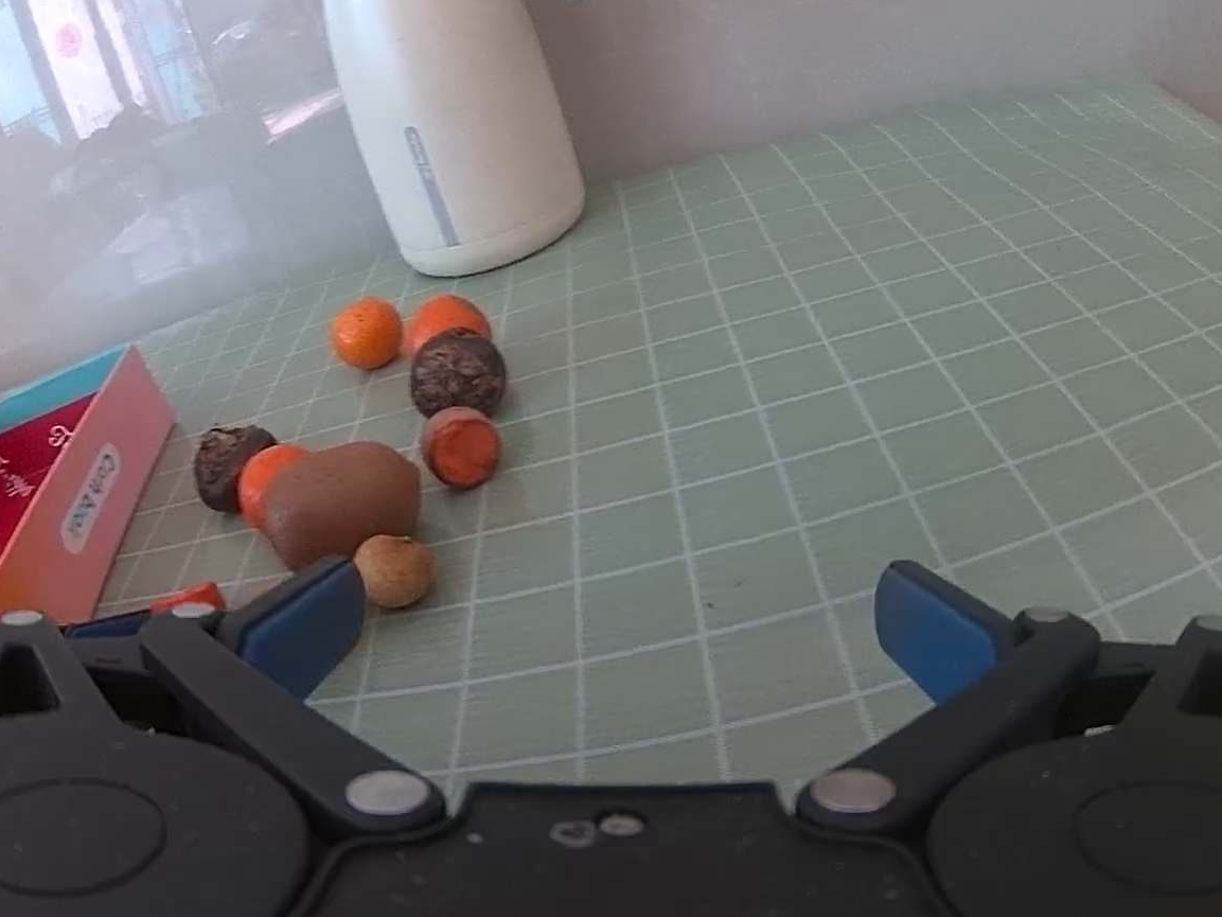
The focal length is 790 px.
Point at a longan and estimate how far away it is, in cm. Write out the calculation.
Position in the image: (394, 568)
Opposite edges: (383, 533), (411, 606)
Apparent size = √((411 − 383)² + (606 − 533)²) = 78 px
True size ≈ 2.7 cm
Distance = focal length × true size / apparent size = 790 × 2.7 / 78 = 27.3 cm
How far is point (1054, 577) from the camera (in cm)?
19.8
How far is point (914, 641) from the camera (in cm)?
10.8
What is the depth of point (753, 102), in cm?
55.8
